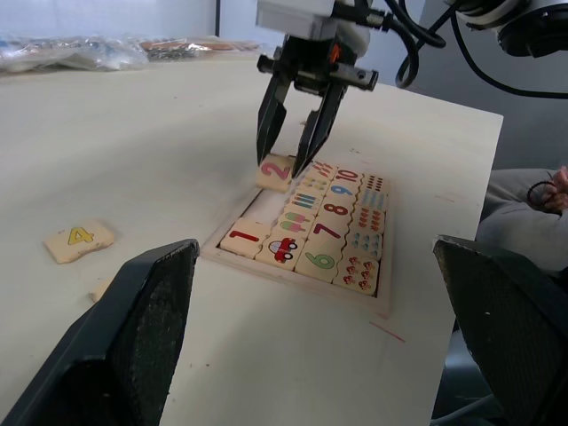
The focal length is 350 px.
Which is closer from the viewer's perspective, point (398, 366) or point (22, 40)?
point (398, 366)

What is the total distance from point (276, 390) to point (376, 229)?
0.17 m

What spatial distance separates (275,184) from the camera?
0.32 meters

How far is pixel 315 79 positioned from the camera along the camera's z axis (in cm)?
29.0

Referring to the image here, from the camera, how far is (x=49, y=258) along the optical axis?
0.22 metres

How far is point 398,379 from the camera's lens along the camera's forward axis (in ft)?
0.60

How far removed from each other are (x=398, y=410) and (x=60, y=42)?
2.313 ft

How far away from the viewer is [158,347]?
0.07 m

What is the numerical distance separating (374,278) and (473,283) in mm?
163

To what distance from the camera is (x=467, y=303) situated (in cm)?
8.5

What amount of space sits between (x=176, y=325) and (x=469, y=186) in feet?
1.32

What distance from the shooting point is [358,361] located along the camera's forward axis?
0.19 metres

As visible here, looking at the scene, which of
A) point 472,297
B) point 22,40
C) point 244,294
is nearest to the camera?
point 472,297

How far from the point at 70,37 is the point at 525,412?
75.8 centimetres

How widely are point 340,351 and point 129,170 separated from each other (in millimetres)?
252

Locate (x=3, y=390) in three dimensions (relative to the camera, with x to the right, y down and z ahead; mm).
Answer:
(-124, 80, 152)

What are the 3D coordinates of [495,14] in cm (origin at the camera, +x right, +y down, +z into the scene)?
(18.4, -17.0, 30.2)

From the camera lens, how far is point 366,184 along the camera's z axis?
362mm

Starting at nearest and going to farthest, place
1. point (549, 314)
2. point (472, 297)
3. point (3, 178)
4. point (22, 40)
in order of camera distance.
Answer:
1. point (549, 314)
2. point (472, 297)
3. point (3, 178)
4. point (22, 40)

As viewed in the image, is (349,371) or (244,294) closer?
(349,371)

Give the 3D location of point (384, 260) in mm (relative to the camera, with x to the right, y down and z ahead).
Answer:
(75, 38, 262)

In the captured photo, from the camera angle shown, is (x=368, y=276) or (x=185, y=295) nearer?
(x=185, y=295)

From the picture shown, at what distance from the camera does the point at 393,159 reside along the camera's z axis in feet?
1.44
